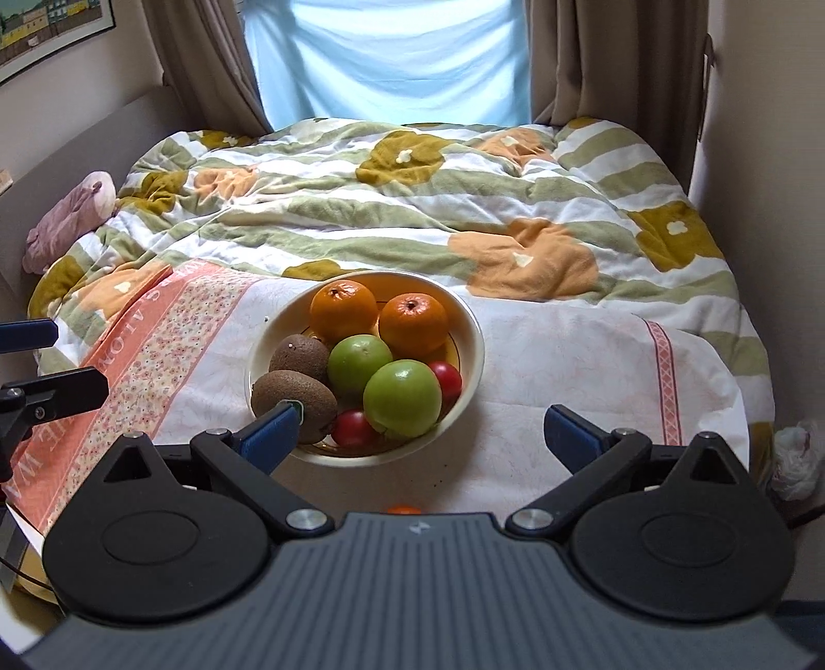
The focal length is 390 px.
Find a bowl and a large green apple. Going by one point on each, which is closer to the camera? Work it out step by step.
Bowl: at (465, 345), depth ≈ 31.9 cm
Large green apple: at (402, 396), depth ≈ 24.3 cm
Comparison: 24.3 < 31.9
Answer: large green apple
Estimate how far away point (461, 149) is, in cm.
88.9
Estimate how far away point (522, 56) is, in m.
1.138
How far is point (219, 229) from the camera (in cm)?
92.2
